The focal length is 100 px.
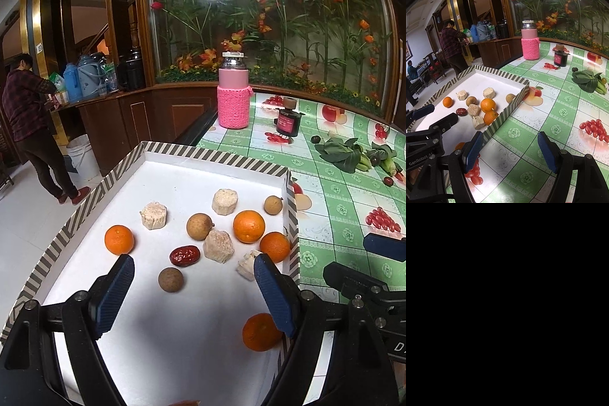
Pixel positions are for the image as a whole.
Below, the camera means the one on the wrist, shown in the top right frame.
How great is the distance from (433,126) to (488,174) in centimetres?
11.3

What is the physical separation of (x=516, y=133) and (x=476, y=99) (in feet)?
0.454

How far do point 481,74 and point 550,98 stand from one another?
242 mm

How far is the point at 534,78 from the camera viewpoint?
0.289m

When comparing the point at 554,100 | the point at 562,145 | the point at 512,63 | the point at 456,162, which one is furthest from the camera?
the point at 512,63

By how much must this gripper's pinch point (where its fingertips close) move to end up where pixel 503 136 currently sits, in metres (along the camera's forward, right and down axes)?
(0.044, -0.012, 0.021)

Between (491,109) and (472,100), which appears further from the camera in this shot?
(472,100)

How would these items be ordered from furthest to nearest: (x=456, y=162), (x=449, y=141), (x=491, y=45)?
(x=491, y=45)
(x=449, y=141)
(x=456, y=162)

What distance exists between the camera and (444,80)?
235.0cm

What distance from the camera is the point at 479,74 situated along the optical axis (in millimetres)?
328

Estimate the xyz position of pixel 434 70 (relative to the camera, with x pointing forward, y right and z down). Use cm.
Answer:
(224.6, -226.3, -99.4)

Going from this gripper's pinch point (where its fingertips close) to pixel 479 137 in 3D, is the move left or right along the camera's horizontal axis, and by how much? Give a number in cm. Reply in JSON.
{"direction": "left", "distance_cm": 3.6}

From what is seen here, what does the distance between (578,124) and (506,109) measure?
155 mm

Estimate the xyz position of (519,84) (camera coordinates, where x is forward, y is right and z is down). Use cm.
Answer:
(24.5, 3.0, -4.4)

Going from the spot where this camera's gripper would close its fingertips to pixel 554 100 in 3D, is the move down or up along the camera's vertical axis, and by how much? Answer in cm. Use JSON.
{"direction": "up", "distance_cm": 4.9}

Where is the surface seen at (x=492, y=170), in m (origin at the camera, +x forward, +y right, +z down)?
(0.127, -0.025, 0.113)

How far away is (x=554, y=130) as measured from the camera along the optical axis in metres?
0.162

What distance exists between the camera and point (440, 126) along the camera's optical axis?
3.86 inches

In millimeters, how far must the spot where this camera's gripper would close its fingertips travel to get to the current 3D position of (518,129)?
55

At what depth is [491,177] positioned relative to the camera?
0.388 ft

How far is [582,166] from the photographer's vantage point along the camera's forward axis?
48mm

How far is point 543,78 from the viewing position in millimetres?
280

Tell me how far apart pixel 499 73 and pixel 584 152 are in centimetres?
28.5

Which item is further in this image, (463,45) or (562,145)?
(463,45)

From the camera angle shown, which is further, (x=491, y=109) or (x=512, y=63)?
(x=512, y=63)

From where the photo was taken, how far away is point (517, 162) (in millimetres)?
132

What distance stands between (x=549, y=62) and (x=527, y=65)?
10.6cm
